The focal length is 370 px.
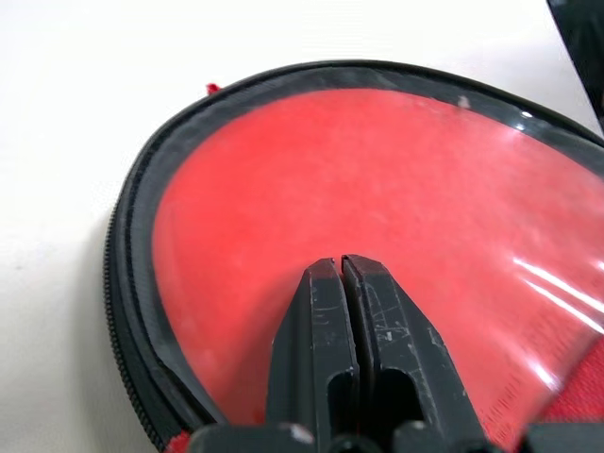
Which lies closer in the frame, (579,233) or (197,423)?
(197,423)

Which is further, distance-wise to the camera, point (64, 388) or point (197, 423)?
point (64, 388)

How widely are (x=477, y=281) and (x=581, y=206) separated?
0.192 ft

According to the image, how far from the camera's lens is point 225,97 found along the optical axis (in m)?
0.148

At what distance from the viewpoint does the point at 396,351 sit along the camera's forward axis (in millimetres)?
62

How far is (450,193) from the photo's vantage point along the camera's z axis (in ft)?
0.437

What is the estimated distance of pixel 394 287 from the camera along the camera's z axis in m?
0.074

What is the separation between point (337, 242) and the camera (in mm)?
116

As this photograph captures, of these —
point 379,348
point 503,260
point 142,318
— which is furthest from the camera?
point 503,260

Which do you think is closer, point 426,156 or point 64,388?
point 64,388

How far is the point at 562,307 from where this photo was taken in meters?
0.109

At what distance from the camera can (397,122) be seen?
0.155m

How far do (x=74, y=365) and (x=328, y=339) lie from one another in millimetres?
82

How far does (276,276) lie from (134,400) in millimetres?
47

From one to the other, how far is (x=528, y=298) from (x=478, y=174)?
51 millimetres

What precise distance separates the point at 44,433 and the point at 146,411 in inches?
1.66

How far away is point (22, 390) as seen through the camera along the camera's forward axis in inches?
3.87

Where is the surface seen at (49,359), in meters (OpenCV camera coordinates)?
(-0.072, 0.037, 0.104)

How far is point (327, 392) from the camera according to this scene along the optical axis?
5.6cm

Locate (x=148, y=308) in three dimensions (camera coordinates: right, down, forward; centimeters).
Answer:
(-3.7, 1.9, 9.0)

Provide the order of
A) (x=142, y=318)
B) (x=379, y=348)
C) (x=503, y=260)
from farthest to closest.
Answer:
1. (x=503, y=260)
2. (x=142, y=318)
3. (x=379, y=348)

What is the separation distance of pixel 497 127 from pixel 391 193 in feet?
0.217

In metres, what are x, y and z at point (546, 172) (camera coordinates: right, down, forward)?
(0.096, -0.022, 0.144)
